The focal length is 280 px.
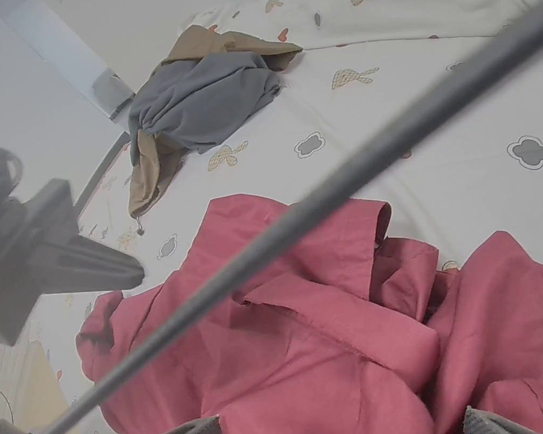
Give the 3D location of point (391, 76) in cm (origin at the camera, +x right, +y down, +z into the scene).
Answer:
(17.3, -22.9, 40.0)

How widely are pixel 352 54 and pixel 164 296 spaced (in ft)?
1.749

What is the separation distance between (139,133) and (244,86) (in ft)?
0.760

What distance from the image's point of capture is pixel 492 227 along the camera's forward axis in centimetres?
18.8

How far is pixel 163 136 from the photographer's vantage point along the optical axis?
58.2 cm

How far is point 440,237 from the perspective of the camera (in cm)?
21.0

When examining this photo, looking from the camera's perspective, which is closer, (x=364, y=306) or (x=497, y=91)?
(x=364, y=306)

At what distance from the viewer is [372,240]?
185mm

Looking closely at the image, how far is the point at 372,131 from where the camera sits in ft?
1.116

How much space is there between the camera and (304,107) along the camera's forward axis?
466mm

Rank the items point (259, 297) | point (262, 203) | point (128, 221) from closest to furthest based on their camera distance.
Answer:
point (259, 297) < point (262, 203) < point (128, 221)

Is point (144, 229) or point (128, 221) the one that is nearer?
point (144, 229)

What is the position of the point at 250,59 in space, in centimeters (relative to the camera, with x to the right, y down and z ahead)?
(-5.2, -30.7, 53.6)

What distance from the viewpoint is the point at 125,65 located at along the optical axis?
1871 millimetres

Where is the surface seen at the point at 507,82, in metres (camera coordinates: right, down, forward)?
(0.287, -0.198, 0.272)

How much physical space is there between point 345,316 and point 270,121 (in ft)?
1.403

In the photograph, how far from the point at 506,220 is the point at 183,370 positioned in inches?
12.95

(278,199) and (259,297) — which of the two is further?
(278,199)

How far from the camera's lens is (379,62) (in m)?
0.448

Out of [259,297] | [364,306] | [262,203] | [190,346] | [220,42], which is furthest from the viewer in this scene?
[220,42]

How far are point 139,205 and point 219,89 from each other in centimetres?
27.5

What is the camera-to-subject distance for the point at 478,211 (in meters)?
0.204

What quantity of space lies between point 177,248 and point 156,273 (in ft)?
0.172
